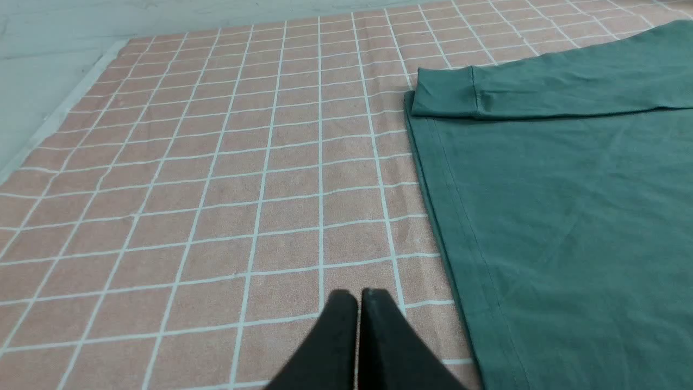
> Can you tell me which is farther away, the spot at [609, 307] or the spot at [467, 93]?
spot at [467, 93]
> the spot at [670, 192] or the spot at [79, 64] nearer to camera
spot at [670, 192]
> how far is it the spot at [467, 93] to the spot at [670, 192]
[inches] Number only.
7.5
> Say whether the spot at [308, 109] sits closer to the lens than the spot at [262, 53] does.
Yes
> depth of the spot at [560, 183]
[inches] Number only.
14.0
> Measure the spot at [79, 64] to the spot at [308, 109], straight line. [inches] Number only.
14.9
